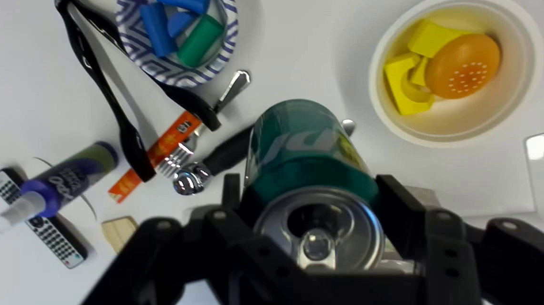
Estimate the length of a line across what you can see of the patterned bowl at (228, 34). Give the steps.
Real size ≈ 14.5 cm
Opposite edges: (119, 35), (237, 35)
Size in pixels = 237 − 119 = 118 px
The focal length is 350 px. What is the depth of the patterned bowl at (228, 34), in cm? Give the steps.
Distance = focal length × real size / size in pixels = 350 × 14.5 / 118 = 43.0 cm
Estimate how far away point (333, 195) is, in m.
0.135
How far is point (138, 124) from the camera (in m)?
0.518
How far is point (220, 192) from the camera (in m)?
0.520
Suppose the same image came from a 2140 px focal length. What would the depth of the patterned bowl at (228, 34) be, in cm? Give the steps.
Distance = focal length × real size / size in pixels = 2140 × 14.5 / 118 = 263.0 cm
